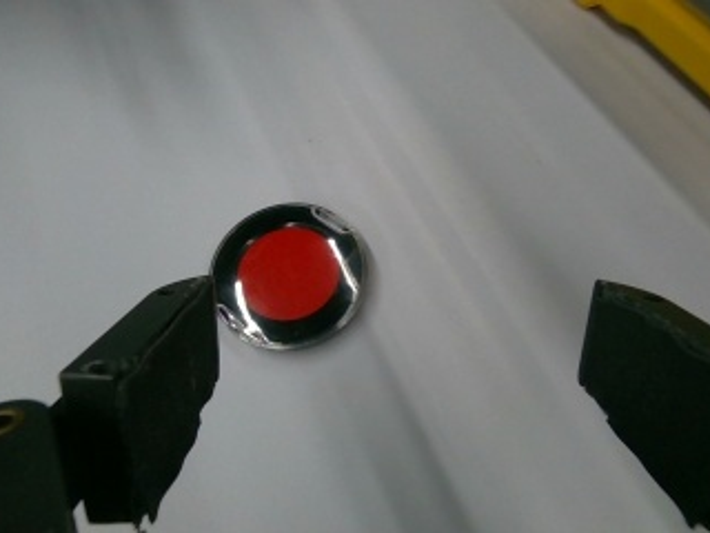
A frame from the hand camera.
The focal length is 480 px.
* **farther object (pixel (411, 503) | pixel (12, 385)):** pixel (12, 385)
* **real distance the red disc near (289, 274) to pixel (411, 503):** 93 mm
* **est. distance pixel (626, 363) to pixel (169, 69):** 263 mm
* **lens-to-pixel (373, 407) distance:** 173 mm
